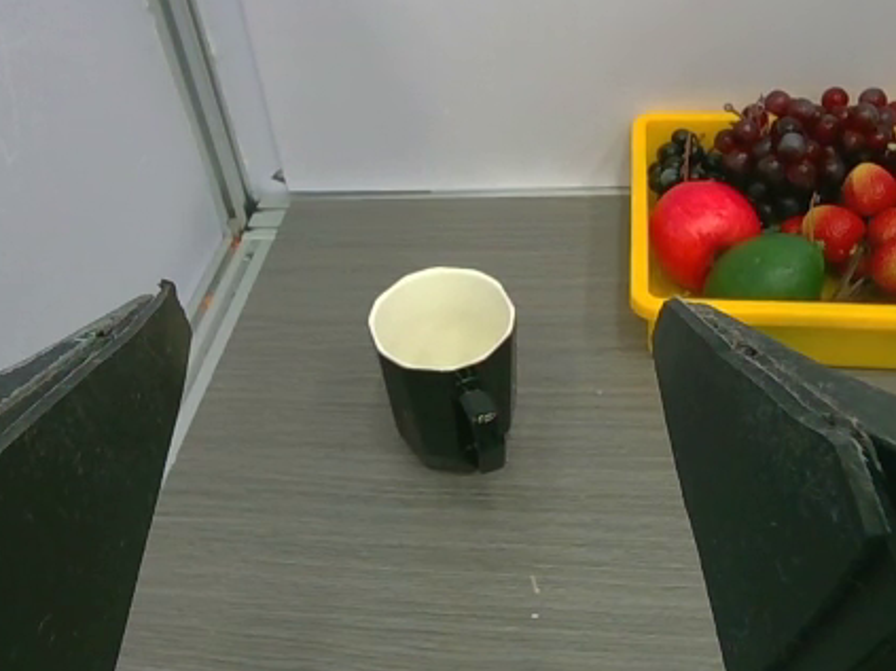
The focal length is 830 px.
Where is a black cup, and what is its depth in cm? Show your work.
Pixel: (439, 327)
Edges: (441, 267), (441, 468)
Apparent span = 468 - 267 = 201 px
True span ~ 12.1 cm
Distance from the camera = focal length * true span / apparent span = 830 * 12.1 / 201 = 50.0 cm
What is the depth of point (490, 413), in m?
0.425
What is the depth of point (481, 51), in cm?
70.0
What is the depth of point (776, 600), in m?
0.100
